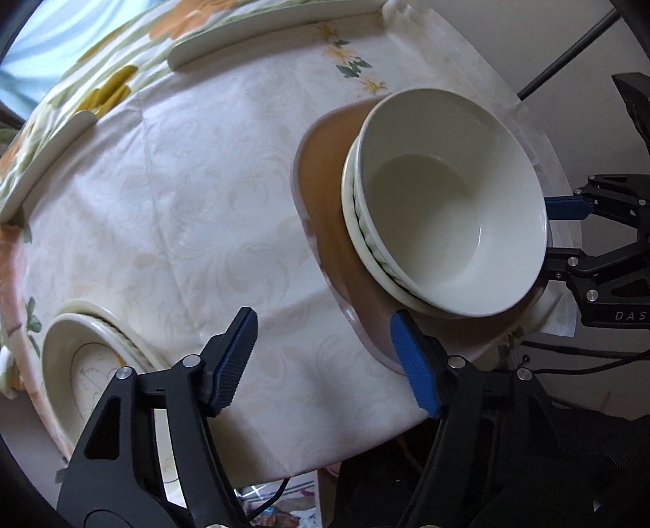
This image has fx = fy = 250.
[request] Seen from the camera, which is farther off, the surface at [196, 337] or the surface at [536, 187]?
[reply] The surface at [196, 337].
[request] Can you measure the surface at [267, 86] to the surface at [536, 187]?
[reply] About 22.0 cm.
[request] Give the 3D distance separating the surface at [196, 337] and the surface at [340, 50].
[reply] About 28.9 cm.
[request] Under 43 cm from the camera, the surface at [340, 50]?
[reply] Yes.
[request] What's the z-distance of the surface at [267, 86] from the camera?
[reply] About 18.5 cm.
